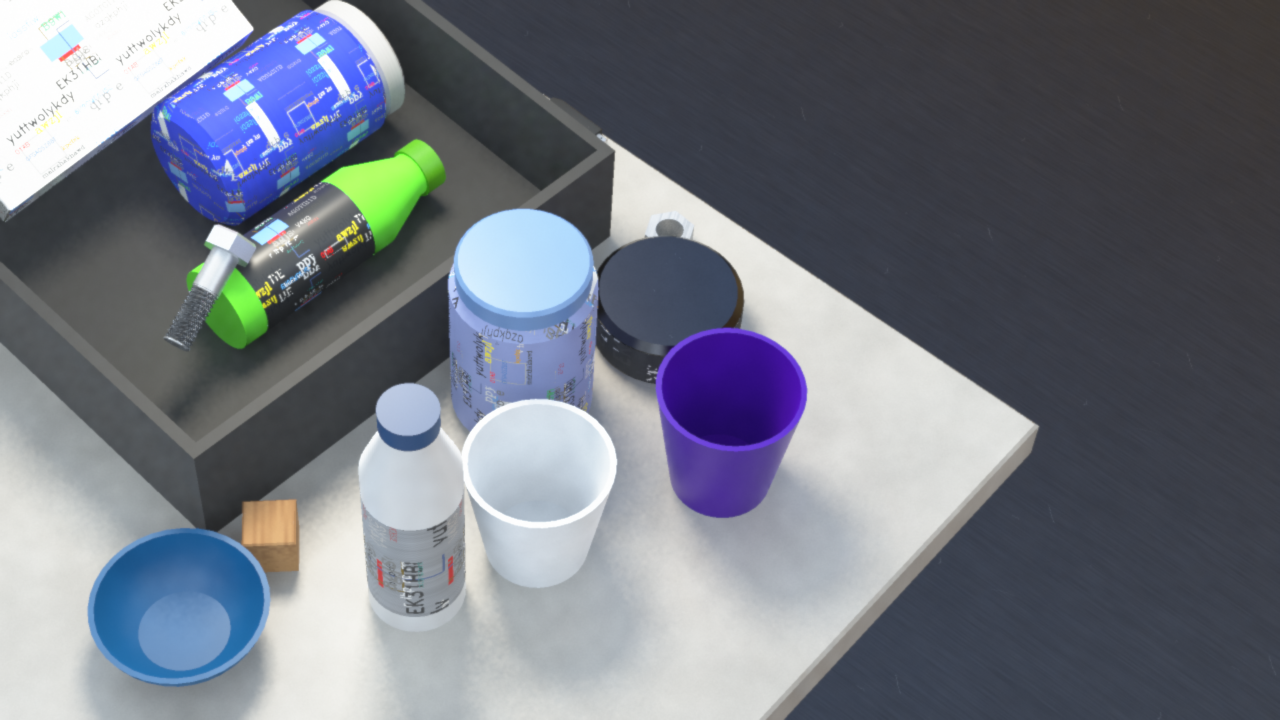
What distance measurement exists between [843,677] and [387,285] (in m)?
1.062

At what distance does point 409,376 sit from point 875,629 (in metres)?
1.114

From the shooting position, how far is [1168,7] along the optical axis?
289.4 centimetres

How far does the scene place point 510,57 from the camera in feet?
9.171

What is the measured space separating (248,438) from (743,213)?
1.468m

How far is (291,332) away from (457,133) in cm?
17.5

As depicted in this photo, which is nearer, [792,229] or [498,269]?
[498,269]

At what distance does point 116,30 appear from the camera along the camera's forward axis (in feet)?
4.458

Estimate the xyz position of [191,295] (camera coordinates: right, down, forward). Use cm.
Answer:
(-23.9, -3.4, 130.5)

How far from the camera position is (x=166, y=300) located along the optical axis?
4.508ft

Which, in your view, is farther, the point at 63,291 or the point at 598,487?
the point at 63,291

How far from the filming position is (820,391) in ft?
4.468

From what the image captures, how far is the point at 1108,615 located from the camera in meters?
2.390

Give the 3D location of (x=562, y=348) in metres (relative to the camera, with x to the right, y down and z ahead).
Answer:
(-0.040, -0.006, 1.258)

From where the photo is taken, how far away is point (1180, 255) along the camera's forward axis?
266.7 centimetres

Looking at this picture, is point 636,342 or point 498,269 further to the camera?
point 636,342

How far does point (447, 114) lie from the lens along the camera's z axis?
4.807ft
